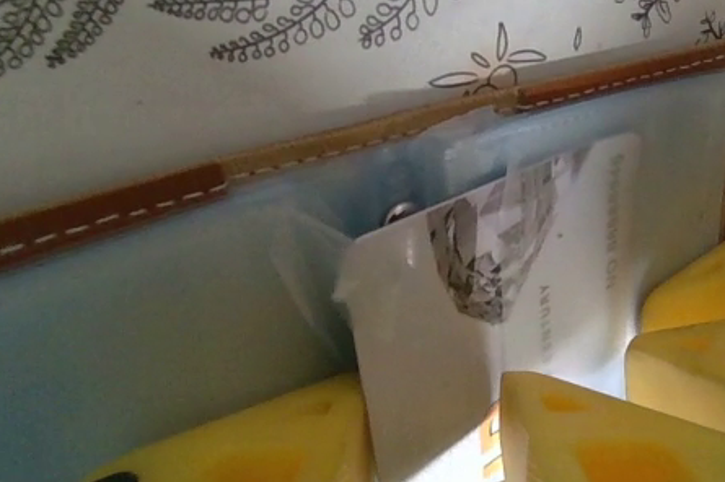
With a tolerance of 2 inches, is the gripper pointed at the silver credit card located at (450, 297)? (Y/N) Y
